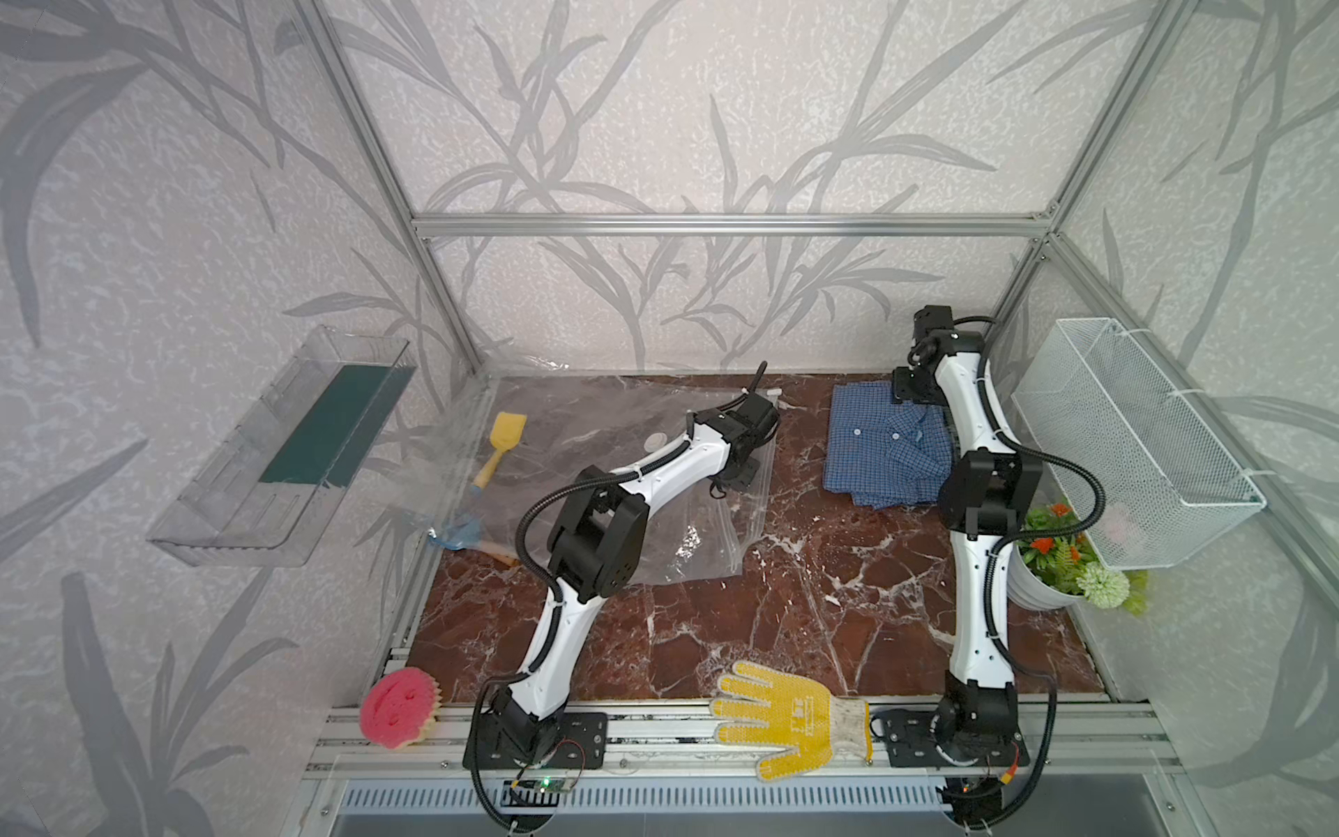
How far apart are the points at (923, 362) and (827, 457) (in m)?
0.30
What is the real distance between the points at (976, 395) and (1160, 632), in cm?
46.6
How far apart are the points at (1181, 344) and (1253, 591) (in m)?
0.34
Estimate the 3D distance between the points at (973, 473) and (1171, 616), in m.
0.42
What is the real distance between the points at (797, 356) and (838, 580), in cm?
54.5
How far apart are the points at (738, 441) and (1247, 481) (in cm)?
60.5
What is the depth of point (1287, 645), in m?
0.60
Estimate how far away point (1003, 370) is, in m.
1.16
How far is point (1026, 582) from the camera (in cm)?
80.7
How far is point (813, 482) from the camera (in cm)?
103.9
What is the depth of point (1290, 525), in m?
0.57
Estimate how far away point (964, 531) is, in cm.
67.7
